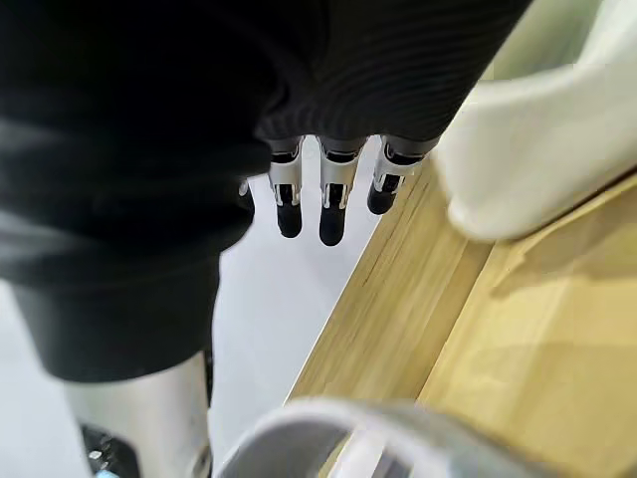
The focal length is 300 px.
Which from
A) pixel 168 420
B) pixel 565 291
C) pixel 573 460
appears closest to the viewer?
pixel 168 420

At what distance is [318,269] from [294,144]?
0.203 meters

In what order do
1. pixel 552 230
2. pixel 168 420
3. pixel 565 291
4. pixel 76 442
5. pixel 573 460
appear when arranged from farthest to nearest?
1. pixel 76 442
2. pixel 552 230
3. pixel 565 291
4. pixel 573 460
5. pixel 168 420

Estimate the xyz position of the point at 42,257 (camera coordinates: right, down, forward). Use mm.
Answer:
(-39, 1, 43)

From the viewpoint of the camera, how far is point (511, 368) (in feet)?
0.301

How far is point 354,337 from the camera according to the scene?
0.229 meters

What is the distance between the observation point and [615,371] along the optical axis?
89 mm

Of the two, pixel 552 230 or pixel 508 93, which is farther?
pixel 552 230

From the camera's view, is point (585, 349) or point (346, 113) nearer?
point (346, 113)

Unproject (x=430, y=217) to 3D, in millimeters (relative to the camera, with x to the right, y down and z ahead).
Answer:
(93, -25, 232)

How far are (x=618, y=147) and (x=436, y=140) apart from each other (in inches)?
3.35

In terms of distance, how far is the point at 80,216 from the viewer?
4.3 cm

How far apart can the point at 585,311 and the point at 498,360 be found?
0.043m

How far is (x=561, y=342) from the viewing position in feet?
0.365

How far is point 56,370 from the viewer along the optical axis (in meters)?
0.053

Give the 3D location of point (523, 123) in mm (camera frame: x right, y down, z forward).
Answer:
(93, -55, 130)

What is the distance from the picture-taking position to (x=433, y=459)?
75 mm

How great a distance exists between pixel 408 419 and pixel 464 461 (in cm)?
2.5

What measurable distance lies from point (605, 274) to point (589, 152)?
0.166 feet

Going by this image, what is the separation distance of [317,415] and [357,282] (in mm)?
156

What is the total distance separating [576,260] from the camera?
0.129 metres

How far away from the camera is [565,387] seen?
0.100 m
